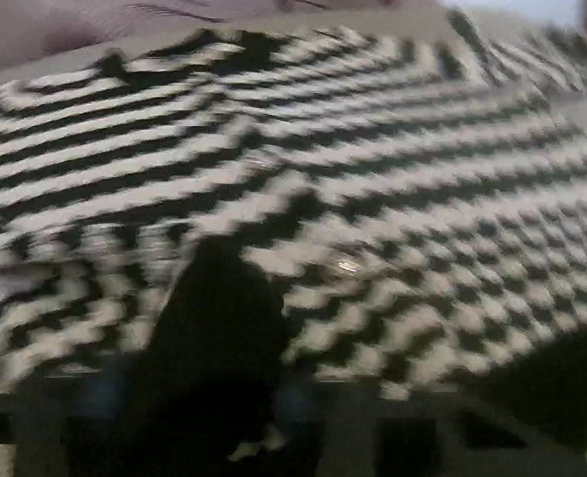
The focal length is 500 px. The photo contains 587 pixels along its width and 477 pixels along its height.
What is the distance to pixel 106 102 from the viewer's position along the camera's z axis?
382 mm

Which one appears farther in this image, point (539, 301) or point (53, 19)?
point (53, 19)

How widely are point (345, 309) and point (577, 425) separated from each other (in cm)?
9.9

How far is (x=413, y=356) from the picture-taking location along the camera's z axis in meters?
0.16

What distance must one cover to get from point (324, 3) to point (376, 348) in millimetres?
575

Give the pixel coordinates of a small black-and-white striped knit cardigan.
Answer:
[267, 139]

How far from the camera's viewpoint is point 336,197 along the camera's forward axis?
0.840ft

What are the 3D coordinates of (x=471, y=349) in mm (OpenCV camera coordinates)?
(65, 39, 168)

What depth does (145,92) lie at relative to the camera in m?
0.39

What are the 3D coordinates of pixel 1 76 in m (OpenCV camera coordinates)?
(-0.333, -0.193, 0.491)

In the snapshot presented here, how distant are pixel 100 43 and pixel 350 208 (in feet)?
1.51

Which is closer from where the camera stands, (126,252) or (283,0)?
(126,252)

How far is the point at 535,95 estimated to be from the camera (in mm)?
354

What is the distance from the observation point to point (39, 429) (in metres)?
0.07

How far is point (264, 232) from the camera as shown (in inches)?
8.84

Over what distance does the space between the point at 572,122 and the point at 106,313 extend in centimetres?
35.3

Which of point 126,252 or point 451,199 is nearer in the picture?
point 126,252

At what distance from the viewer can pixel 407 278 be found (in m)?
0.20
